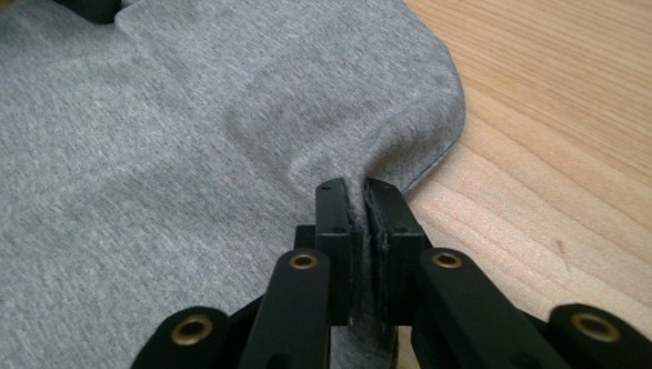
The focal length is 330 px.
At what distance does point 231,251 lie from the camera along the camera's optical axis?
0.097 m

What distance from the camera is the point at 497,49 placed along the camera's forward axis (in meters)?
0.137

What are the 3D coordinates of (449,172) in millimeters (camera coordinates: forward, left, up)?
(115, -43, 4)

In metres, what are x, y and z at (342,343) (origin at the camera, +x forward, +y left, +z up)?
(0.085, -0.005, -0.041)

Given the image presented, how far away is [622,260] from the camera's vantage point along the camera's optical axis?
0.101 meters

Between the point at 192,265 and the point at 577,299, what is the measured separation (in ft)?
0.374

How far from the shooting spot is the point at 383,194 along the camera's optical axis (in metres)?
0.089

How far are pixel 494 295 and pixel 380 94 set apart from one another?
74 millimetres

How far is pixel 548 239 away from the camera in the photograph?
106 mm

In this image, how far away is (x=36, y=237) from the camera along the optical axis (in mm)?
106

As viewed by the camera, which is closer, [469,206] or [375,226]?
[375,226]

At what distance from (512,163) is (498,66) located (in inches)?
1.72

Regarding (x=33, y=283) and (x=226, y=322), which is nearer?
(x=226, y=322)

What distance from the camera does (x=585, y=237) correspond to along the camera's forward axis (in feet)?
0.344

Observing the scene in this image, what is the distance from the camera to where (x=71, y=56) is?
0.504ft

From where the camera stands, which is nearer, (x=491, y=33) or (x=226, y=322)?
(x=226, y=322)

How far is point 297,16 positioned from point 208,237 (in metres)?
0.099

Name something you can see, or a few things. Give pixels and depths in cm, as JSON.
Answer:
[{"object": "grey cloth", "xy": [357, 202], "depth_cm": 9.3}]
